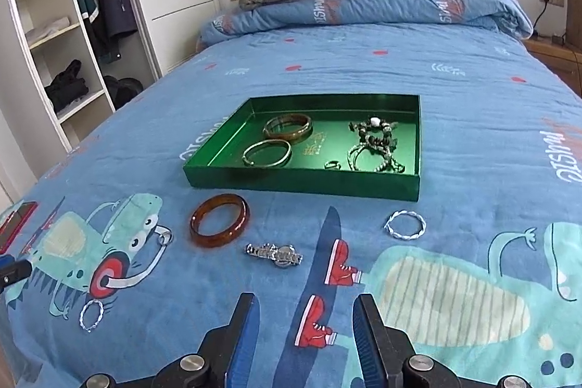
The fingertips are 124 mm off the bed.
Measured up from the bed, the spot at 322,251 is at 0 mm.
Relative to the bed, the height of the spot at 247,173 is 29 mm.
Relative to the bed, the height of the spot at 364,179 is 26 mm.
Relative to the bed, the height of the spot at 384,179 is 27 mm.
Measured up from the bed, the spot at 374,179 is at 27 mm.
